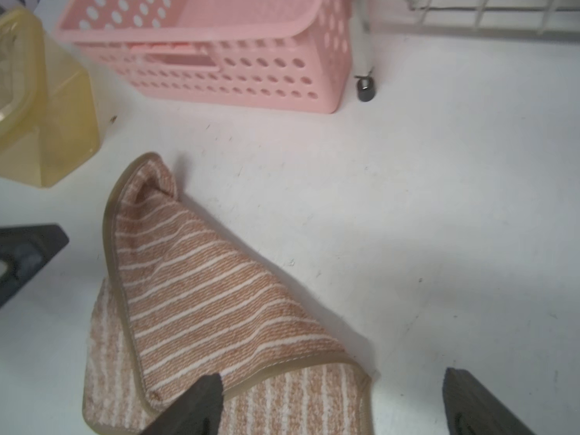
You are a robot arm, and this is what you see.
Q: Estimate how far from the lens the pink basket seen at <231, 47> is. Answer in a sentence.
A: The distance between the lens and the pink basket seen at <231, 47> is 6.6 in.
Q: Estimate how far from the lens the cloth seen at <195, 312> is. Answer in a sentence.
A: The distance between the lens and the cloth seen at <195, 312> is 7.8 in.
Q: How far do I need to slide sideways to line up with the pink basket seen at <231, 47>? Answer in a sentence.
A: The lateral shift required before the jaws line up with the pink basket seen at <231, 47> is 1.9 in to the left.
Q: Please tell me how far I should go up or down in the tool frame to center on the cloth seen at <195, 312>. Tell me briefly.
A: Move the gripper 2.1 in down.
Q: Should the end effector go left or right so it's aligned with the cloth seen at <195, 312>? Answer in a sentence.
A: Relative to the gripper, the cloth seen at <195, 312> is on the left.
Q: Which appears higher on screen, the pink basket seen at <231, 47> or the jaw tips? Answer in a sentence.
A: In the camera image, the pink basket seen at <231, 47> appears higher than the jaw tips.
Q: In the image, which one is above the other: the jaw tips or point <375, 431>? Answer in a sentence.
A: In the image, the jaw tips are above point <375, 431>.
